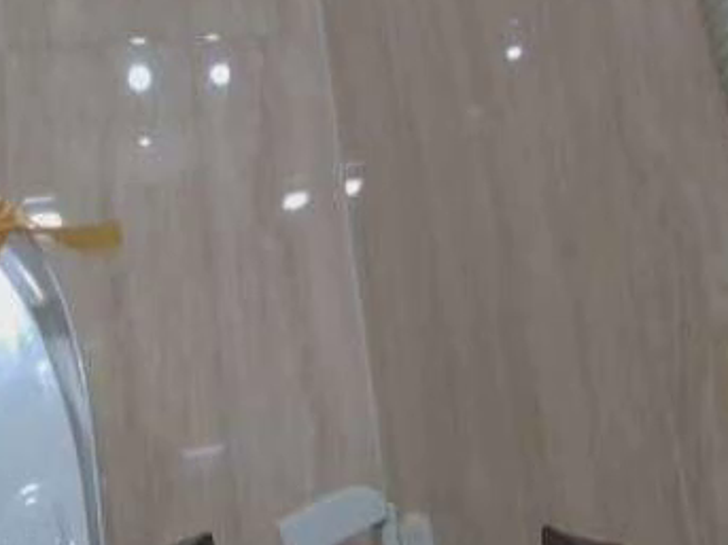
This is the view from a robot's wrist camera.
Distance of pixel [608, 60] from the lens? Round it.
about 37 cm
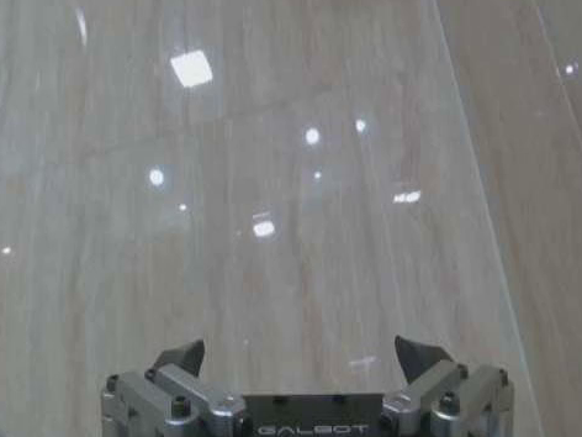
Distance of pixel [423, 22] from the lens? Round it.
about 73 cm
